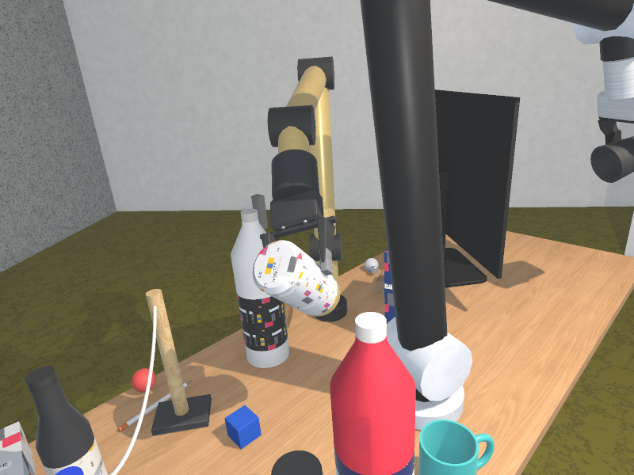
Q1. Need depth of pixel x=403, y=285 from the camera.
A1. Approximately 23.6 in.

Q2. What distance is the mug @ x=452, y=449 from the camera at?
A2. 23.1 in or so.

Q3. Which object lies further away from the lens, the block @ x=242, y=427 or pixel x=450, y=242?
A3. Pixel x=450, y=242, by depth.

